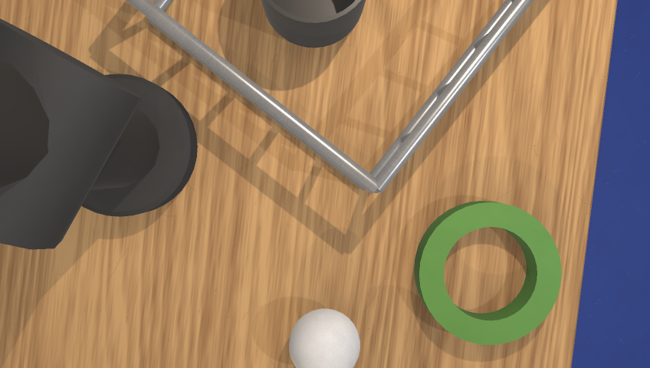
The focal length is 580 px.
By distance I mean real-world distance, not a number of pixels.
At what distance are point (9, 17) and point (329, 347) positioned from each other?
374 millimetres

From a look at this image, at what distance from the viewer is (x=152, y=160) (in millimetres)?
440

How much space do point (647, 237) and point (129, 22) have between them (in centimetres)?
120.8

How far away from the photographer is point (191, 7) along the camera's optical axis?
48.2 centimetres

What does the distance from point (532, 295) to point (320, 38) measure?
26.7 cm

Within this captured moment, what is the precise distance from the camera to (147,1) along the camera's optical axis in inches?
15.90

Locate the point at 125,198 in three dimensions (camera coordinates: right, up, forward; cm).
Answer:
(-15.5, -1.2, 44.9)

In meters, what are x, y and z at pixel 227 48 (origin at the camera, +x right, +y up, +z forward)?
(-0.081, 0.113, 0.483)

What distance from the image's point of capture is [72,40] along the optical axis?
0.480 meters

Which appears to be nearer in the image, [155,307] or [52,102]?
[52,102]

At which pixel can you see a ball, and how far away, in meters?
(324, 340), 0.435 meters

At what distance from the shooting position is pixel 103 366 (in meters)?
0.487

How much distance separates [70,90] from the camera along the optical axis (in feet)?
0.889

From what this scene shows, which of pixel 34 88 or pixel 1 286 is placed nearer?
pixel 34 88

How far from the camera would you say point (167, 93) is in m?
0.453

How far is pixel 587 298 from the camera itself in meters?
1.277

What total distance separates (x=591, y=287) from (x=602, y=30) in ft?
3.064
